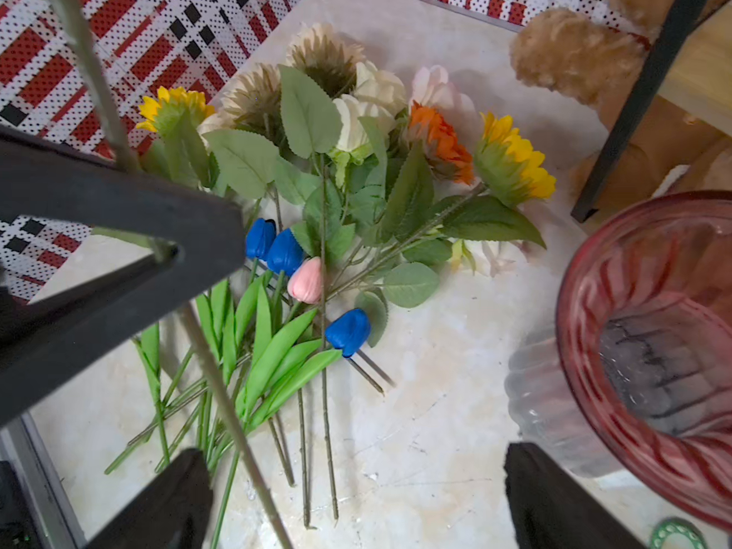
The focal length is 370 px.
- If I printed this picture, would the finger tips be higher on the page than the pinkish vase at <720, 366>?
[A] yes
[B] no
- B
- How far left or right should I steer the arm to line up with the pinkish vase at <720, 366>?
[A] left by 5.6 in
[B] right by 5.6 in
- B
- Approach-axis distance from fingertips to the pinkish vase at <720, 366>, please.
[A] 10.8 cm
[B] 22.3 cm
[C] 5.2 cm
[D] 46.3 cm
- C
